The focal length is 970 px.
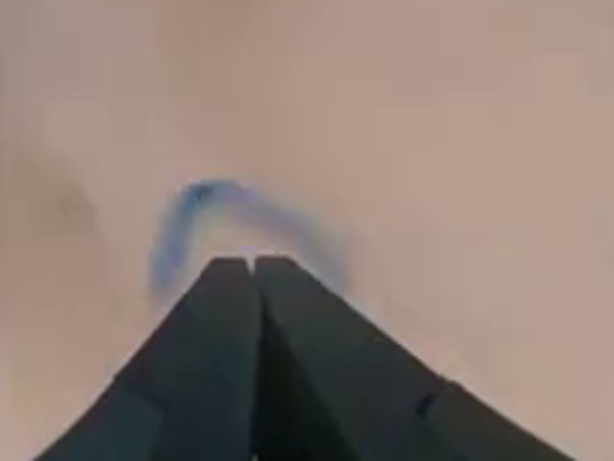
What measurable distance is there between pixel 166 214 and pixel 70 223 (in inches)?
1.35

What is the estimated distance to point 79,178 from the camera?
319 millimetres

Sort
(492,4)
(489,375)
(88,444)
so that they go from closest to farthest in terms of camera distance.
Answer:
(88,444) < (489,375) < (492,4)

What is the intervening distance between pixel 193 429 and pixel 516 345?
0.198m

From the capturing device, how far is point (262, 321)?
0.092 meters

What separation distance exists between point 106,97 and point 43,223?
1.93 inches

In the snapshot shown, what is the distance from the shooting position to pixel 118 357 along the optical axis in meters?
0.288

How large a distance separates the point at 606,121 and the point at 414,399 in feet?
0.706

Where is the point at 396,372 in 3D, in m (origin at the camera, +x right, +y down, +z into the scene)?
(0.007, 0.011, 0.082)

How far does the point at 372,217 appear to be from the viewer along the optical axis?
0.930 ft

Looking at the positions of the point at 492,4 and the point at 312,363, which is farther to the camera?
the point at 492,4

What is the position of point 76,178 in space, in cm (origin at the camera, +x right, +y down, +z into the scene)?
(-7.7, -1.7, 32.0)

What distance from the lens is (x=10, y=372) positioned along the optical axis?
296 mm

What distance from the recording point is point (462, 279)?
0.269 meters

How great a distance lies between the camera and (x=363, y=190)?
11.32 inches

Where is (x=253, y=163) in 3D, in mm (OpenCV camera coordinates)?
(-17, -21, 302)

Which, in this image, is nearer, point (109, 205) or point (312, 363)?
point (312, 363)

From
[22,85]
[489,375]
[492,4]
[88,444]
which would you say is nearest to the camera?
[88,444]

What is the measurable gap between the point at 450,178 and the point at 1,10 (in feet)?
0.621

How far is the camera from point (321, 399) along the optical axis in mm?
78

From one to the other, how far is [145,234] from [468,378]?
106mm

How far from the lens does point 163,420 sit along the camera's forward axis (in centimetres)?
7.0
